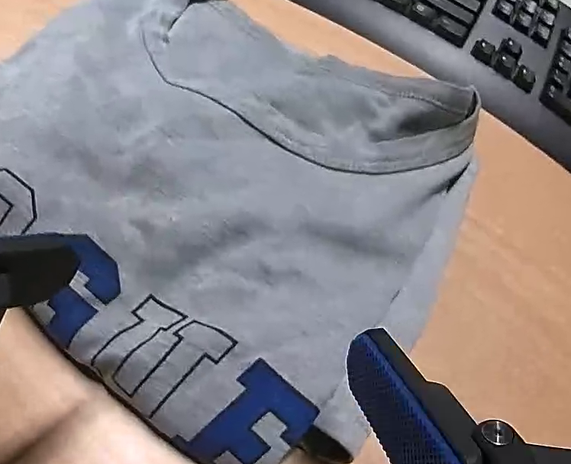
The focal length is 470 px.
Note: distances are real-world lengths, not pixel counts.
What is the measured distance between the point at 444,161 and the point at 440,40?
0.503 feet

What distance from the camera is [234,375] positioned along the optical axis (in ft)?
0.496

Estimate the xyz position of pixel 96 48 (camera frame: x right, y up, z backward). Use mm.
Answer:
(-95, 96, -218)

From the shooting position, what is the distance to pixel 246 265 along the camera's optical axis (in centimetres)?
17.6

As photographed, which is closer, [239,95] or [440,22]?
[239,95]

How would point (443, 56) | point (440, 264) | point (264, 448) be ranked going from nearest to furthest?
point (264, 448), point (440, 264), point (443, 56)

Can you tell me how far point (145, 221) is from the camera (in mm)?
173

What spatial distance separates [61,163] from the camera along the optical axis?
0.172m

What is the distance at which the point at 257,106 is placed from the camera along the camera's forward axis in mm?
220

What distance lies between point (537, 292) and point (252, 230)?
166 millimetres

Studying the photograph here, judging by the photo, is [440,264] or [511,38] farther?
[511,38]

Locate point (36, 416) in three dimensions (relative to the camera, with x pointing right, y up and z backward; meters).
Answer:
(-0.083, -0.068, -0.141)

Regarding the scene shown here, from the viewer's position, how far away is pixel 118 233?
168mm

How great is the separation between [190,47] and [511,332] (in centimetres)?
22.7

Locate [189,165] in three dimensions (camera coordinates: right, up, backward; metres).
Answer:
(-0.039, 0.027, -0.191)

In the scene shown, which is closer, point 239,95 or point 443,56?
point 239,95

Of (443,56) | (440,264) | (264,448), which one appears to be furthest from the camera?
(443,56)

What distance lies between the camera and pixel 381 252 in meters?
0.199

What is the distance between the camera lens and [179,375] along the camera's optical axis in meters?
0.148

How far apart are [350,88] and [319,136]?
3.9cm

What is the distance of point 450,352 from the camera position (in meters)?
0.200

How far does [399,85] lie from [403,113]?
0.018 meters

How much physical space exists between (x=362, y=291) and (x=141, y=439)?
9.9 cm
